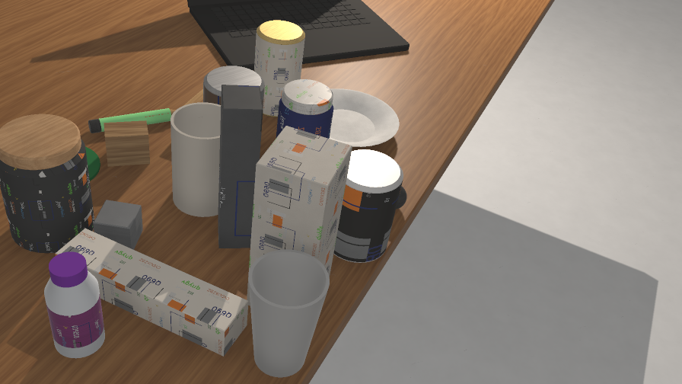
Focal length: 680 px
Q1. Determine whether the plate at [361, 119] is positioned farther from the camera than the cup at [284, 324]. Answer yes or no.
A1. yes

Q2. Can you tell me which is farther away, the surface at [221, 53] or the box at [238, 163]? Reply in plain English.
A2. As for the surface at [221, 53] and the box at [238, 163], the farther away is the surface at [221, 53].

Q3. Find the distance between the cup at [284, 324] and the box at [238, 163]. I need it in millimetres. No need to be exact. Reply in plain English.
A3. The segment joining the cup at [284, 324] and the box at [238, 163] has a length of 186 millimeters.

Q4. What's the depth to the can at [368, 206], in millimetres? No need to be exact. Reply in plain English.
A4. The can at [368, 206] lies at roughly 713 millimeters from the camera.

Q5. What's the depth of the surface at [253, 38] in this frame, in millimetres? No need to be exact. Reply in plain English.
A5. Looking through the camera, the surface at [253, 38] is about 1128 millimeters away.

Q6. Estimate the distance that separates the plate at [361, 119] and the surface at [89, 160]. I need it in millimetres. No need to be exact. Reply in plain English.
A6. The plate at [361, 119] and the surface at [89, 160] are 381 millimeters apart.

Q7. Which is nearer in depth, the surface at [277, 59] or the surface at [332, 360]? Reply in plain English.
A7. Of the surface at [277, 59] and the surface at [332, 360], the lower depth value goes to the surface at [277, 59].

